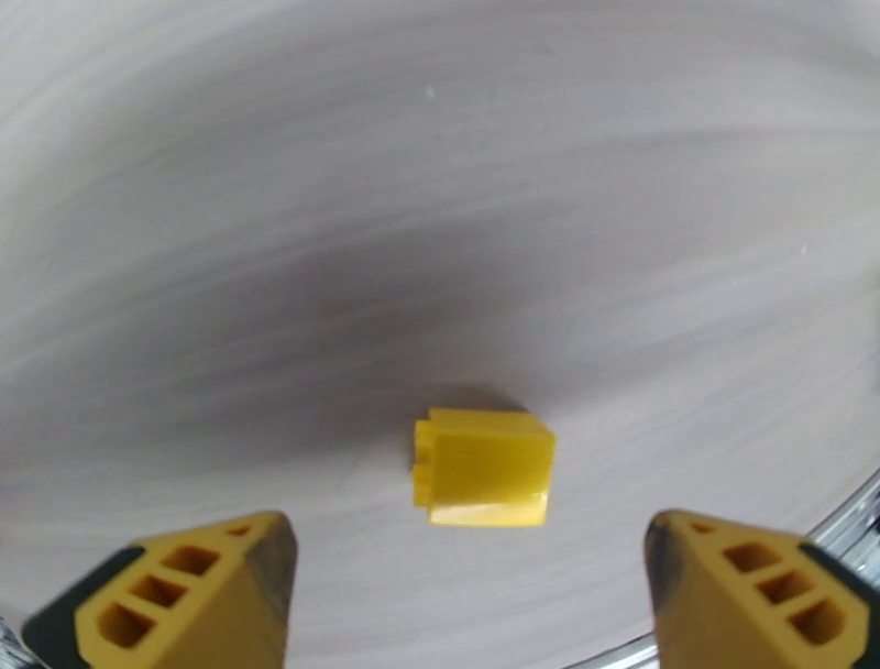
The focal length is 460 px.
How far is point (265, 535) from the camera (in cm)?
7.6
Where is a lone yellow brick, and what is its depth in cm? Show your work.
Pixel: (484, 468)
Opposite edges: (412, 466), (552, 470)
Apparent size = sqrt((552 - 412)^2 + (470 - 466)^2) = 140 px
Actual size ≈ 4.5 cm
Depth = focal length * actual size / apparent size = 460 * 4.5 / 140 = 14.8 cm
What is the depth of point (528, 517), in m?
0.138
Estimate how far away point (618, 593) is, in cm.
17.8
